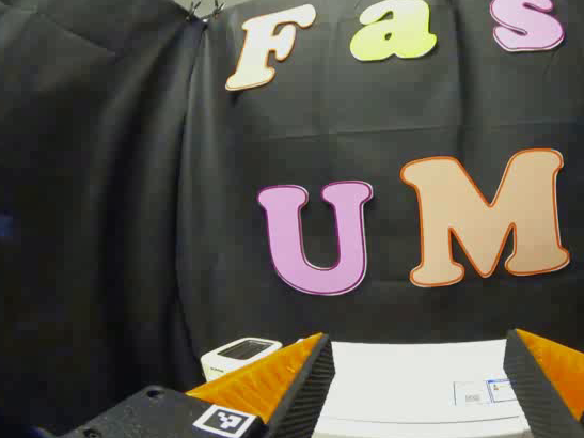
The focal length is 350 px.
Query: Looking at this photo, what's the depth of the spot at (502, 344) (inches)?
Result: 16.7 in
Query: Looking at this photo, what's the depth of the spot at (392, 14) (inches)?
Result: 28.6 in
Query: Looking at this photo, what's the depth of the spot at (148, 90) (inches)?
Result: 35.5 in
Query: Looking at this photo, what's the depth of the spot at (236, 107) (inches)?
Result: 36.4 in
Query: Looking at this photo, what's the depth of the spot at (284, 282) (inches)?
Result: 33.4 in
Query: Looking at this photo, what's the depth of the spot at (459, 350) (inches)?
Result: 17.5 in
